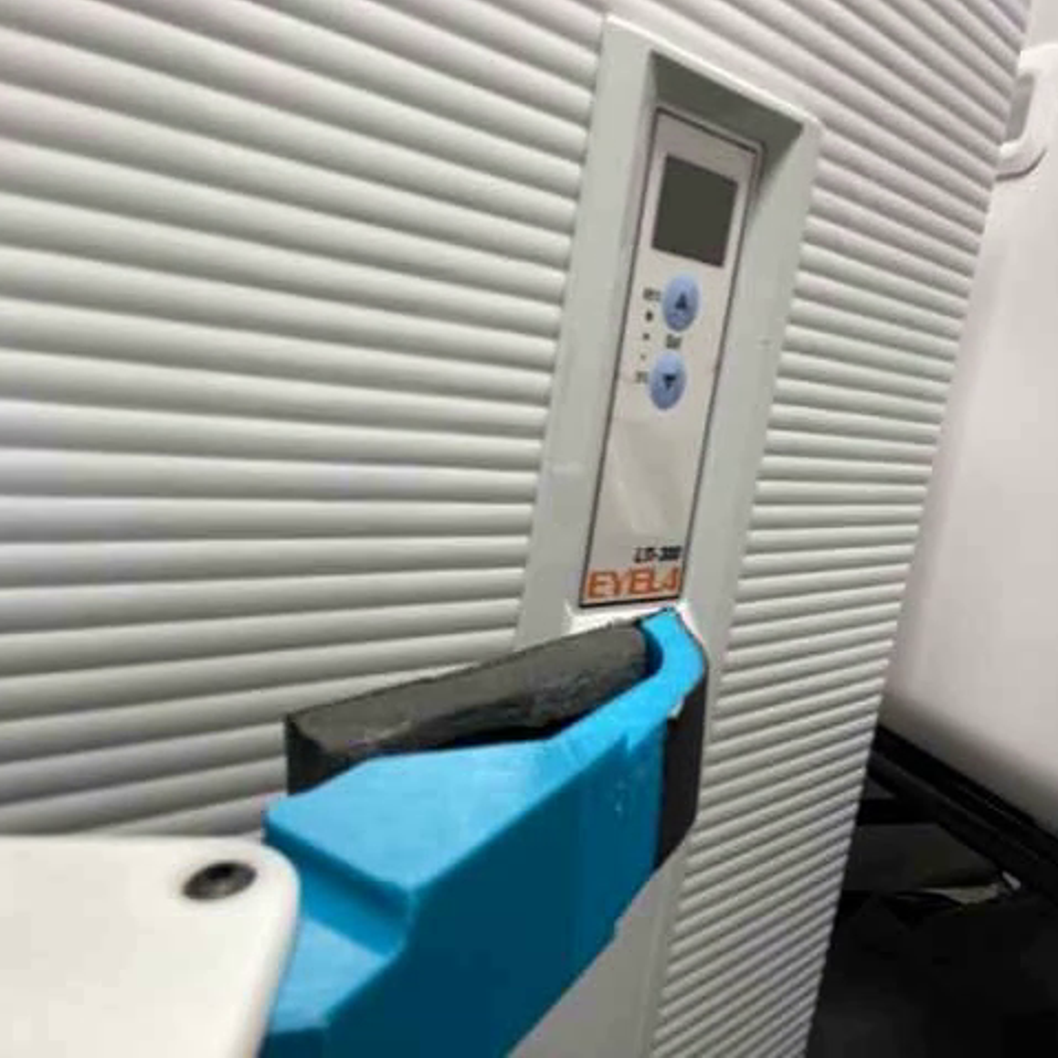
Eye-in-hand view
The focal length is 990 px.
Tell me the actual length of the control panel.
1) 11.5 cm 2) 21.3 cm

1

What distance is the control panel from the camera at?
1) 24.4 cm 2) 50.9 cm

1

